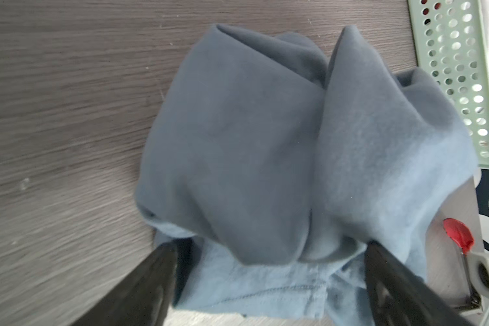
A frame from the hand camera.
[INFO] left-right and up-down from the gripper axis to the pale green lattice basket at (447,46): Right 259 millimetres / up 50 millimetres
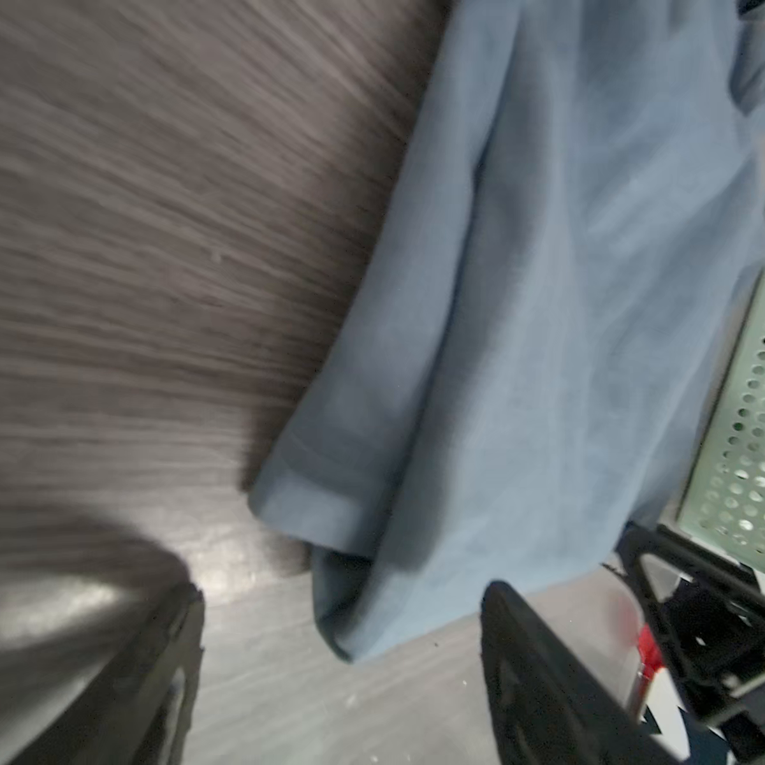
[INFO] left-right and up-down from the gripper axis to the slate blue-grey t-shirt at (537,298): Right 49 millimetres / up 56 millimetres
